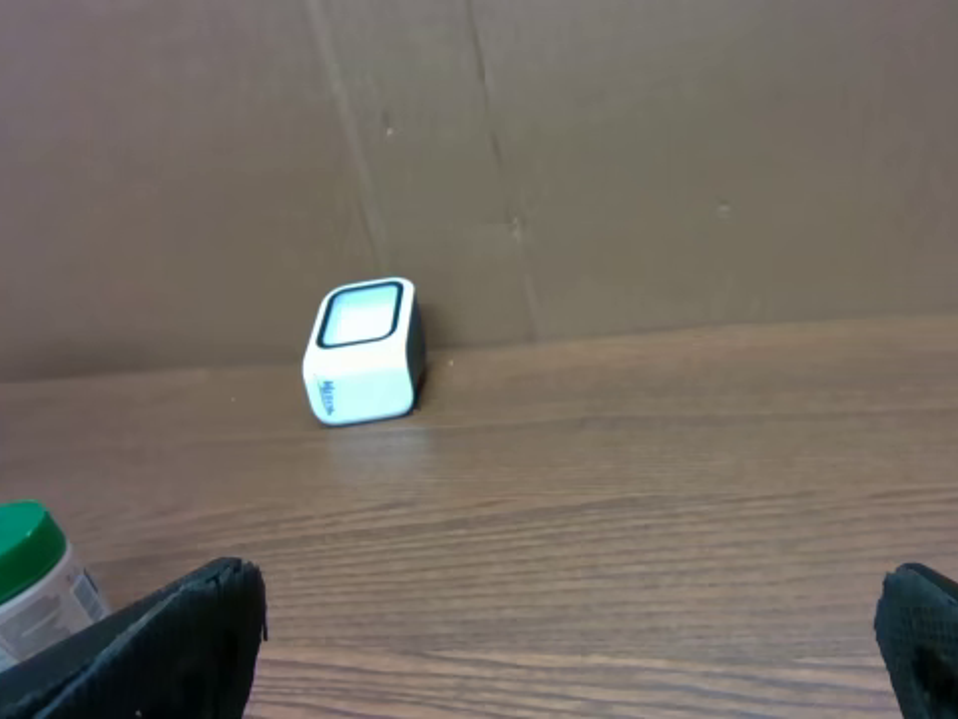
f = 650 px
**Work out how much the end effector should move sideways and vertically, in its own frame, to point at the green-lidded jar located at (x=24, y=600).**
You'd move 275 mm left and 171 mm down.

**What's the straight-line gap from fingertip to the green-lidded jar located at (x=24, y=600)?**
364 mm, roughly.

